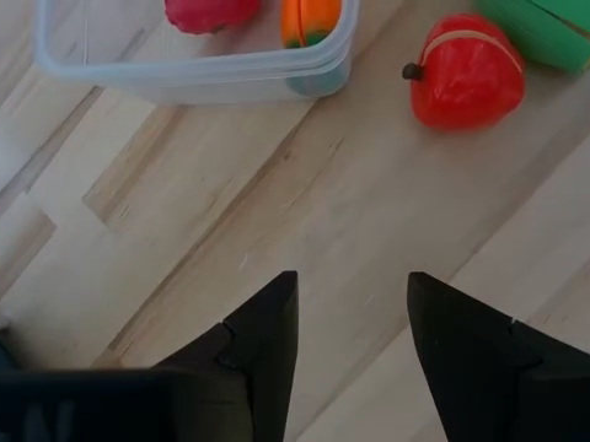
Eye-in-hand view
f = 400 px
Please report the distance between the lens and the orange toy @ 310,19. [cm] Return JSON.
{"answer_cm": 22.8}

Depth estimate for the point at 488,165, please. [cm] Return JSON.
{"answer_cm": 23.3}

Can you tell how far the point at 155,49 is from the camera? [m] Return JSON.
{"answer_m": 0.304}

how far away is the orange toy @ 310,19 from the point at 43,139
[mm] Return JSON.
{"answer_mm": 234}

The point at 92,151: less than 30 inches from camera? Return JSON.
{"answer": true}

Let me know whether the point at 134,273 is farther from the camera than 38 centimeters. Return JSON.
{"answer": false}

